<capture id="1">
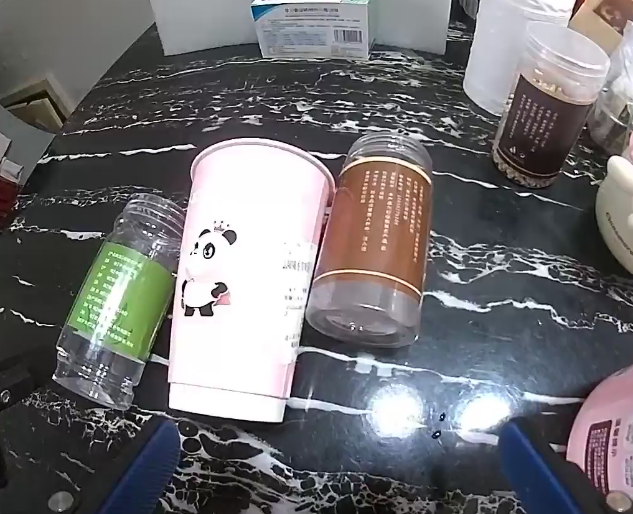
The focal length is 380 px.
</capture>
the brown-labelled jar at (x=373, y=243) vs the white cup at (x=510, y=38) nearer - The brown-labelled jar
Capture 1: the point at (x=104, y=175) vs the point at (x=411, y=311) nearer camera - The point at (x=411, y=311)
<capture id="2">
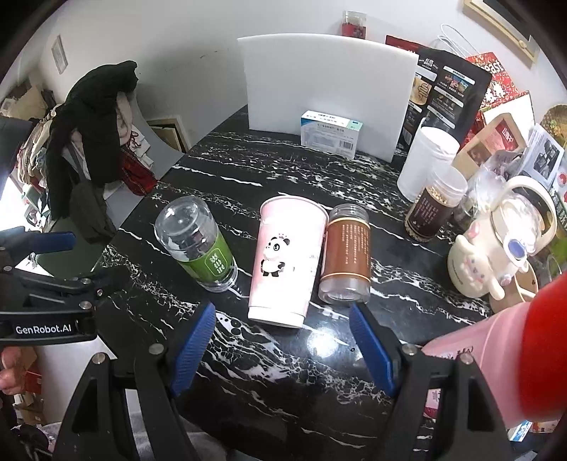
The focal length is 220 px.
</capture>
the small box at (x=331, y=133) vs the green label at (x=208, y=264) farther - The small box
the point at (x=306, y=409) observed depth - 20 cm
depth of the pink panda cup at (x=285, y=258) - 22 cm
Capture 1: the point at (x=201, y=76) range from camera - 40 cm
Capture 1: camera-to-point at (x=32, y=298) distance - 28 cm
